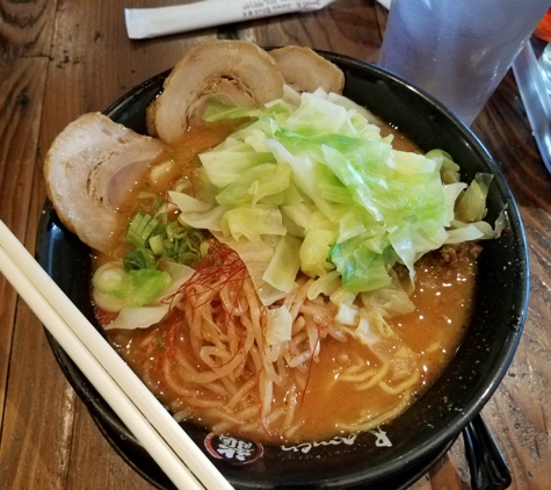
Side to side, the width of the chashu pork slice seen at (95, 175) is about six centimetres.
